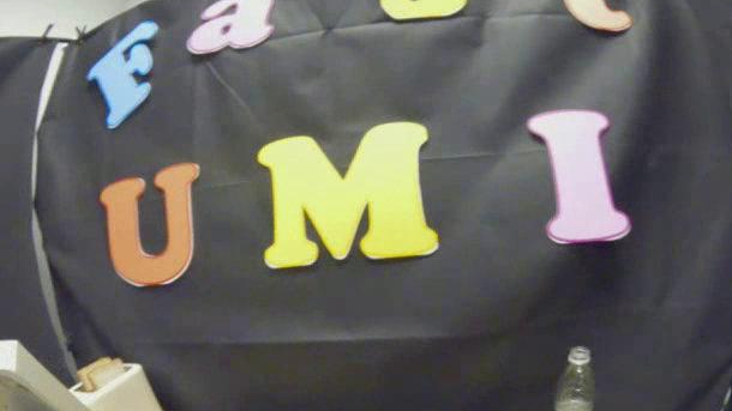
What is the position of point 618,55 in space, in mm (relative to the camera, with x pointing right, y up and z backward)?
(556, 450, -704)

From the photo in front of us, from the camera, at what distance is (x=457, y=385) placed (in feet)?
2.192

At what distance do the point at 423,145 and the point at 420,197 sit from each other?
12.3 cm

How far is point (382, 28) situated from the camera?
82.6cm

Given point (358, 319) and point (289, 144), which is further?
point (289, 144)

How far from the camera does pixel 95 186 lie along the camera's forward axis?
86.7cm

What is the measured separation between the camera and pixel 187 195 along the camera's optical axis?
83.1 centimetres

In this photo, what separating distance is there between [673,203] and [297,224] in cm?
79.9

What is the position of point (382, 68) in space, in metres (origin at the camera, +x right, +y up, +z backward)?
(0.027, 0.351, -0.815)

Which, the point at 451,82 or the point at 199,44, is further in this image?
the point at 199,44

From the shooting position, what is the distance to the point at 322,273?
0.760m

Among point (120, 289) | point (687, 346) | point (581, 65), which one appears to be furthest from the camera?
point (120, 289)

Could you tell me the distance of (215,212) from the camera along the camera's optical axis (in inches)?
32.13

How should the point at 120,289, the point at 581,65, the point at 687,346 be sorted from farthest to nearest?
the point at 120,289 > the point at 581,65 > the point at 687,346

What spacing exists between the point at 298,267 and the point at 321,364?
233mm

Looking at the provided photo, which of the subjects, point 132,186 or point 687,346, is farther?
point 132,186

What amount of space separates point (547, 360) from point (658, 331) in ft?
0.857

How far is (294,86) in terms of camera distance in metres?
0.836

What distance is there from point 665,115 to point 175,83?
116.2 centimetres

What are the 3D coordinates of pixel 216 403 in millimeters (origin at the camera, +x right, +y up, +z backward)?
(-371, -499, -749)

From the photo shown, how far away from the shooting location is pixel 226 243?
0.802 m

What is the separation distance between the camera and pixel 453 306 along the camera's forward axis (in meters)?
0.698

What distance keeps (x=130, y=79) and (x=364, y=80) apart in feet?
2.206
